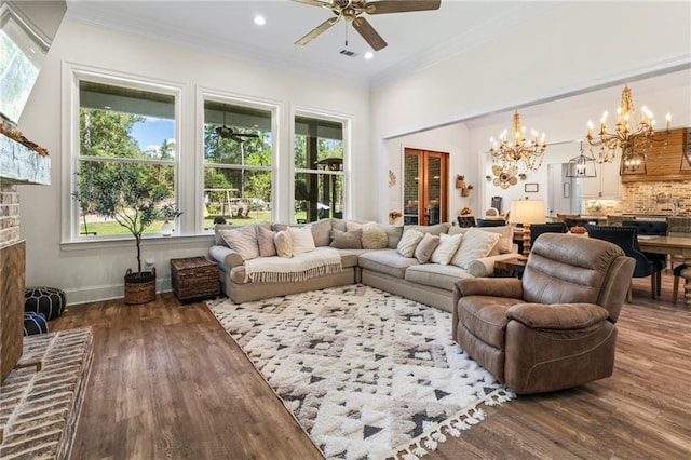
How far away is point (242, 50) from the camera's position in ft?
17.0

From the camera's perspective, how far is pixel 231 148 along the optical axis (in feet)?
17.7

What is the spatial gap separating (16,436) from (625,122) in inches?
243

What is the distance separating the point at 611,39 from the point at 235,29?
434 centimetres

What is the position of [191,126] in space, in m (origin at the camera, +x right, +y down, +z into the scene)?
(-2.16, -1.45, 4.90)

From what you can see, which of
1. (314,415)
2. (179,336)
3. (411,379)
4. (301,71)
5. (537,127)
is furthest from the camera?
(537,127)

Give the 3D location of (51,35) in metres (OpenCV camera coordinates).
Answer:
(-2.39, -1.58, 2.84)

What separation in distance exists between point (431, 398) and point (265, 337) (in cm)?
161

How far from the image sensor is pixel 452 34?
4750 millimetres

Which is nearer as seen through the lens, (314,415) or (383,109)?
(314,415)

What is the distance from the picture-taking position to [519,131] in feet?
19.2

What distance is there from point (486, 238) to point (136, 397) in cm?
367

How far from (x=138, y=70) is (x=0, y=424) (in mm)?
4345

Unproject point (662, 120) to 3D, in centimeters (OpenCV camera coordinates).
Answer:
(606, -210, 668)

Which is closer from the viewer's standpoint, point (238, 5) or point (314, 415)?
point (314, 415)

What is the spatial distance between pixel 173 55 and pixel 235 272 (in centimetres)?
312

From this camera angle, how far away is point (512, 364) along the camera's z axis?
2.16 m

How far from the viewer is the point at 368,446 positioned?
175cm

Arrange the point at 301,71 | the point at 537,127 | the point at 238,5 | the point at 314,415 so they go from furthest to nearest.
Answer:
1. the point at 537,127
2. the point at 301,71
3. the point at 238,5
4. the point at 314,415

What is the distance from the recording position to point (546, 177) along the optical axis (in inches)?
394

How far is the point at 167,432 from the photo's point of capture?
6.15 feet

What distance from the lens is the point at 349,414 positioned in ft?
6.64
